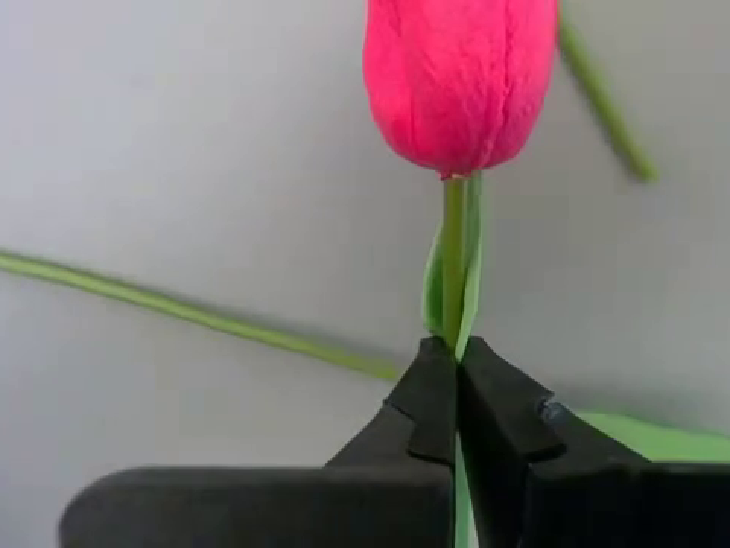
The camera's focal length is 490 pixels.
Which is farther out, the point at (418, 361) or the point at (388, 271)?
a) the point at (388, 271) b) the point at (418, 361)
a) the point at (388, 271)
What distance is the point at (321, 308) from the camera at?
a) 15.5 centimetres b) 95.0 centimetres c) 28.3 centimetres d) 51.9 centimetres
a) 15.5 centimetres
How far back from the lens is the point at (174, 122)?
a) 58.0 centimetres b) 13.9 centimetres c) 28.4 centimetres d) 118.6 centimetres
b) 13.9 centimetres
